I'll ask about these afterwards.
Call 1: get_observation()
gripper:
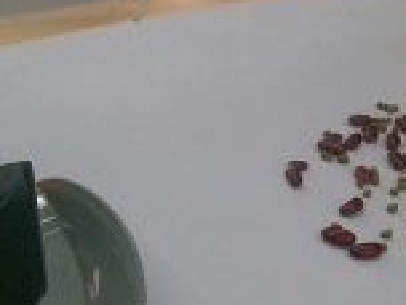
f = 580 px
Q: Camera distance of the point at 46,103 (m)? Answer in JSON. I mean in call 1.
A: {"answer_m": 0.359}
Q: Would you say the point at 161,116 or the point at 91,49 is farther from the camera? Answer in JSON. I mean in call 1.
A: {"answer": "point at 91,49"}
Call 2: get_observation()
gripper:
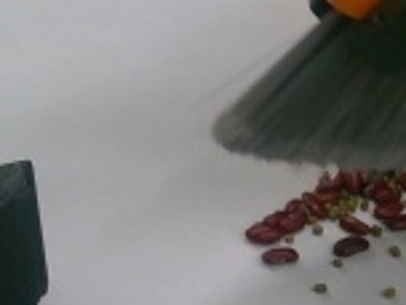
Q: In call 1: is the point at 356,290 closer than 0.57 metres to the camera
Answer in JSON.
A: {"answer": true}
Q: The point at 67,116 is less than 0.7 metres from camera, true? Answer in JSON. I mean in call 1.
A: {"answer": true}
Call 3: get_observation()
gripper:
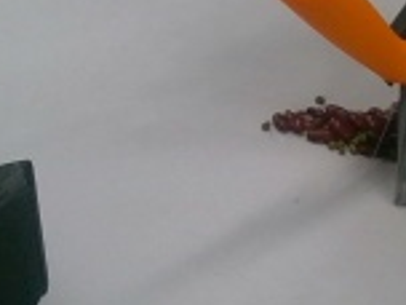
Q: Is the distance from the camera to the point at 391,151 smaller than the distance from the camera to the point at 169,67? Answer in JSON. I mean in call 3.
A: {"answer": true}
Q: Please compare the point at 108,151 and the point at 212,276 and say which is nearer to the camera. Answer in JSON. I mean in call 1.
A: {"answer": "point at 212,276"}
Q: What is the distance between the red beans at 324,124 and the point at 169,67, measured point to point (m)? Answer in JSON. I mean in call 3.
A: {"answer_m": 0.101}
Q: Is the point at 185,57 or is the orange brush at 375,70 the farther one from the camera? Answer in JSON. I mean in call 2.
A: {"answer": "point at 185,57"}
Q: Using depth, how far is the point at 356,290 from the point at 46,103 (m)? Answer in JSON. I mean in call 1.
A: {"answer_m": 0.216}
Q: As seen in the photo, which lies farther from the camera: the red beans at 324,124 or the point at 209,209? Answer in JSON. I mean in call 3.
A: {"answer": "red beans at 324,124"}
